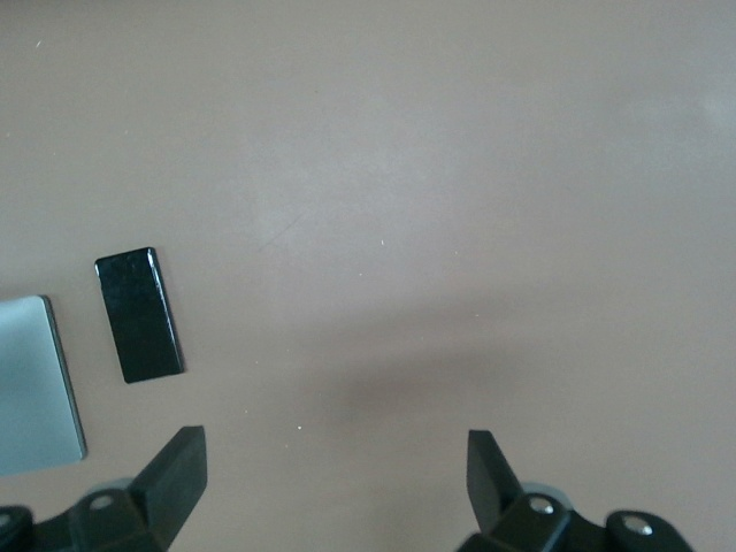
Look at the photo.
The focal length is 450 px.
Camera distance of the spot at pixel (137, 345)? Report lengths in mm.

537 millimetres

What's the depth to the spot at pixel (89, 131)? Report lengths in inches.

20.5 inches

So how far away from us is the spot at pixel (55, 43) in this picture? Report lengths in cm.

51.2 centimetres

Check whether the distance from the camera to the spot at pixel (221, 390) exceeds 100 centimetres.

nope

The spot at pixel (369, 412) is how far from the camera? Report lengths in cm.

54.7 centimetres

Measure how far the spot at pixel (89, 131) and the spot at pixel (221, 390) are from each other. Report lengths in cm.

34.6 centimetres

